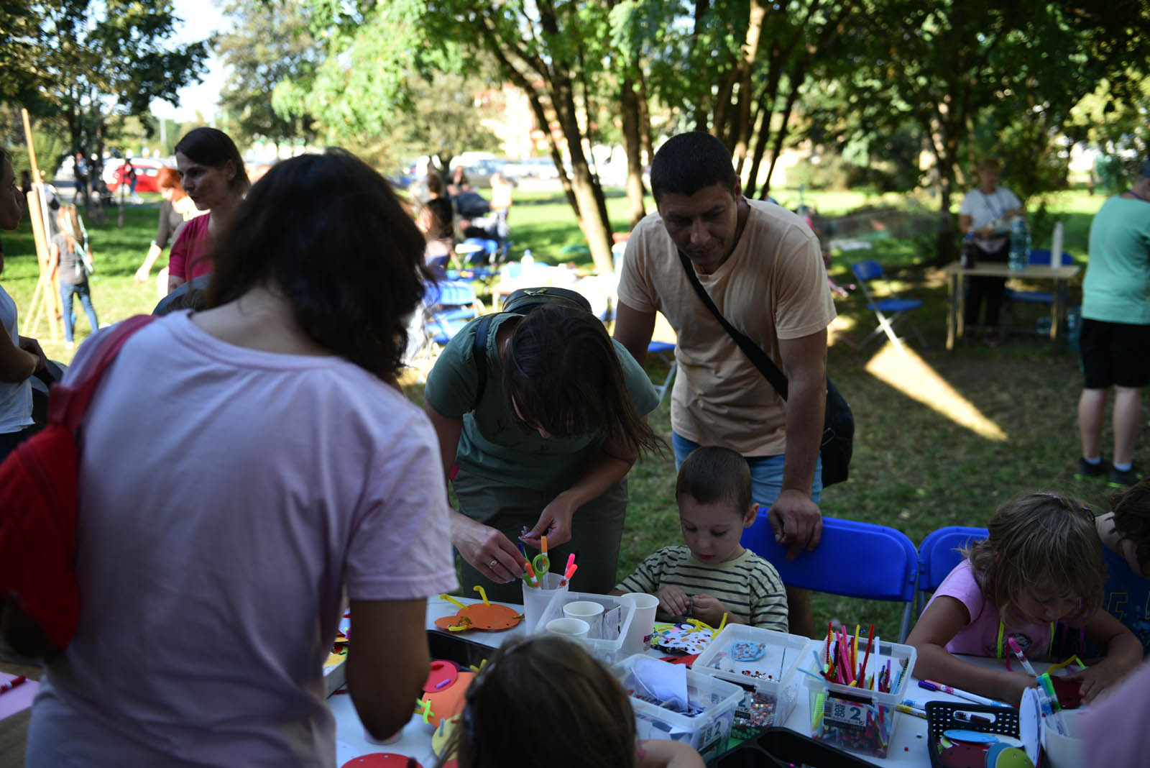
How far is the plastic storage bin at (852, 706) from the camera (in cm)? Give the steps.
Edge pixels: (874, 639), (874, 757)
Actual size: about 20.4 cm
Apparent size = 757 - 639 = 118 px
Focal length: about 910 px
Depth = focal length * actual size / apparent size = 910 * 20.4 / 118 = 157.3 cm
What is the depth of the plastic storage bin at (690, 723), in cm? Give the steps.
Edge pixels: (612, 666), (737, 708)
Actual size: about 22.0 cm
Apparent size = sqrt((737 - 612)^2 + (708 - 666)^2) = 132 px
Depth = focal length * actual size / apparent size = 910 * 22.0 / 132 = 151.7 cm
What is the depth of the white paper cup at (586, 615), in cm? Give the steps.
Edge pixels: (562, 610), (604, 610)
Actual size: about 8.2 cm
Apparent size = 604 - 562 = 42 px
Depth = focal length * actual size / apparent size = 910 * 8.2 / 42 = 177.7 cm
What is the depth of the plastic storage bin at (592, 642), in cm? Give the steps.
Edge pixels: (548, 603), (627, 635)
Actual size: about 17.1 cm
Apparent size = sqrt((627 - 548)^2 + (635 - 603)^2) = 85 px
Depth = focal length * actual size / apparent size = 910 * 17.1 / 85 = 183.1 cm
